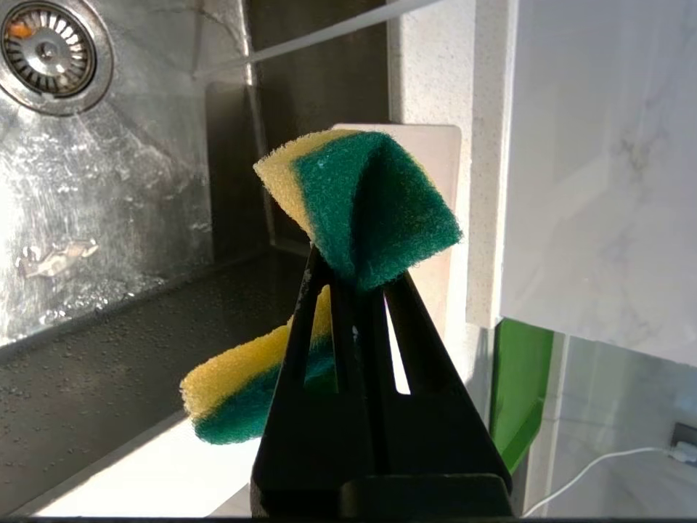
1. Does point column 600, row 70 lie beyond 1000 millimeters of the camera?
No
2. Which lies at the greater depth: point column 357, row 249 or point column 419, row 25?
Point column 419, row 25
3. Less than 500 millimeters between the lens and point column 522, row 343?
No
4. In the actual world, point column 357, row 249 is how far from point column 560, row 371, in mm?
1113 millimeters
